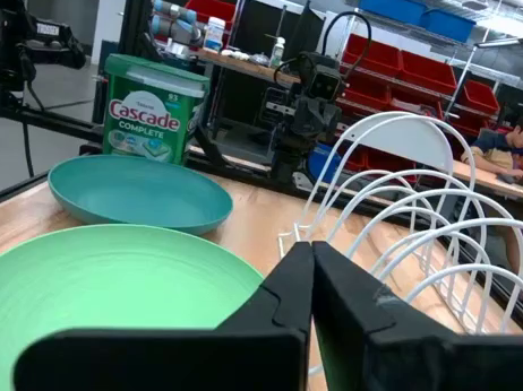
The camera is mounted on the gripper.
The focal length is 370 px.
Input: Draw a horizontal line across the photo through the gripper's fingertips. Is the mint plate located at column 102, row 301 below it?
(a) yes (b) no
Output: (a)
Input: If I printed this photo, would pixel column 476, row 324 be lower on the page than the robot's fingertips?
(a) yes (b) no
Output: (a)
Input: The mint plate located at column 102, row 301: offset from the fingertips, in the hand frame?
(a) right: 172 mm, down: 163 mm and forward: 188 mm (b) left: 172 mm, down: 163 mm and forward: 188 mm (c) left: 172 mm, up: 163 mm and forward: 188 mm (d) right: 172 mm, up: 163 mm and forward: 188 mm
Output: (b)
